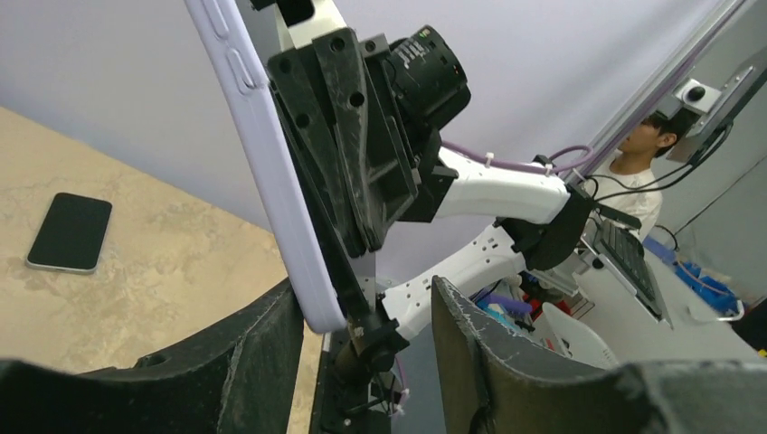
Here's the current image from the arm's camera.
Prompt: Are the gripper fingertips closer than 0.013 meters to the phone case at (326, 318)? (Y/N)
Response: N

